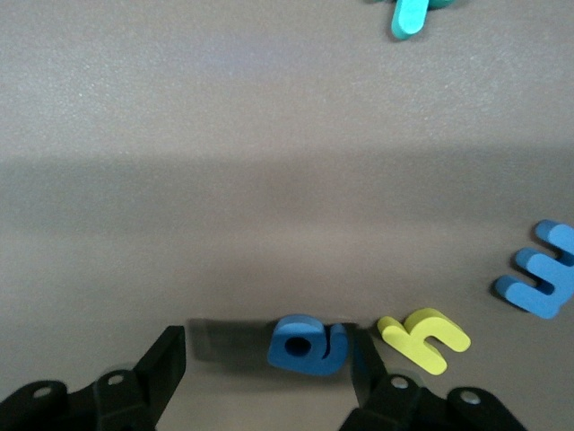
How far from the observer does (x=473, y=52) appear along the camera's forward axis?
12.5 centimetres

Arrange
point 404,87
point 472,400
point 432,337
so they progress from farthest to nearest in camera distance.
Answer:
point 432,337
point 404,87
point 472,400

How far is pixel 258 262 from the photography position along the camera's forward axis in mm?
147

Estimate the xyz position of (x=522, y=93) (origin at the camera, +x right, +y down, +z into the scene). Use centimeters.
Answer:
(8.6, -4.7, 12.8)

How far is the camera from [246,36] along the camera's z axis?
0.13 meters

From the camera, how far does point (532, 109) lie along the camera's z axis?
0.13 meters

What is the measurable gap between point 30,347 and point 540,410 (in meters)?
0.24

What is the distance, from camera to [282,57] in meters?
0.13

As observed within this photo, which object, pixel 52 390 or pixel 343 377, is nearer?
pixel 52 390

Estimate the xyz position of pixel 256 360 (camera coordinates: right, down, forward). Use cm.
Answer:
(-1.5, 6.5, 15.9)

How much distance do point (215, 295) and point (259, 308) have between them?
0.02 meters

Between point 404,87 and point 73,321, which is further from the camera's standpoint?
point 73,321

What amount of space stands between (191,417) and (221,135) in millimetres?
135

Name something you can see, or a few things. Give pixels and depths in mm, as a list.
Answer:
- small blue foam lowercase letter [307, 343]: 150 mm

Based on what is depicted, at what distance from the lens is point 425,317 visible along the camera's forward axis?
14.4 cm

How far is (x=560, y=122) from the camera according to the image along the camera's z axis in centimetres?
13.0

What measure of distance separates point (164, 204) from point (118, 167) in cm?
2.3

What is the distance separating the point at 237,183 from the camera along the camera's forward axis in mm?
139
